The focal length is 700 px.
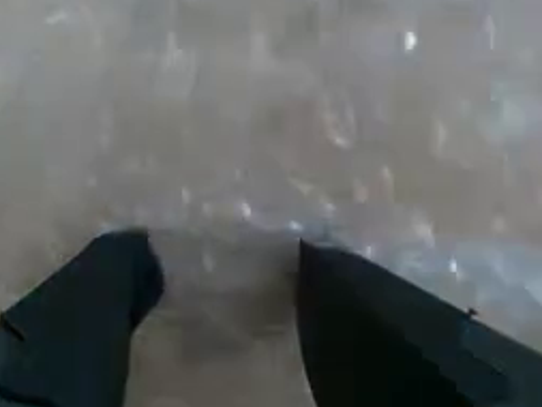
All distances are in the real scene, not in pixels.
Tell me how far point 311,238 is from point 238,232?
1.2 centimetres

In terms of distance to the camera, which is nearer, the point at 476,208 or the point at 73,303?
the point at 73,303

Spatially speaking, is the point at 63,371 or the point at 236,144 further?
the point at 236,144

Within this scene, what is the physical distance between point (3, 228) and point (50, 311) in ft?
0.123

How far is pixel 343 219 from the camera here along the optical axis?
11.4 cm

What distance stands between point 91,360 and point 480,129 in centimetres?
7.6

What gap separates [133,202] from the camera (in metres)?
0.108

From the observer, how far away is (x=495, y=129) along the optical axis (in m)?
0.119

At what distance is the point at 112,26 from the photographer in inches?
4.22

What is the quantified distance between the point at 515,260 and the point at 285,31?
52mm

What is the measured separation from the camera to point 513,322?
11.9cm

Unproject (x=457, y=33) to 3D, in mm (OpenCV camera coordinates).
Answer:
(30, -28, 119)

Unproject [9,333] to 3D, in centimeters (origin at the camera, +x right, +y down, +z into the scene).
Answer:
(-2.7, 1.3, 6.9)

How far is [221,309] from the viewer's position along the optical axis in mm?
110

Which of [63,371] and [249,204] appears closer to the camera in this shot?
[63,371]

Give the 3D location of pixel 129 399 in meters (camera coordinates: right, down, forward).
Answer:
(-0.022, 0.030, 0.107)

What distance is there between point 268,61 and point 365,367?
0.170 ft

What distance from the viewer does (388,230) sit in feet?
0.380

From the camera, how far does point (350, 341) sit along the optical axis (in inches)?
3.40

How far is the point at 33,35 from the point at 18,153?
0.019 m

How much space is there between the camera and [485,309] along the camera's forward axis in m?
0.118
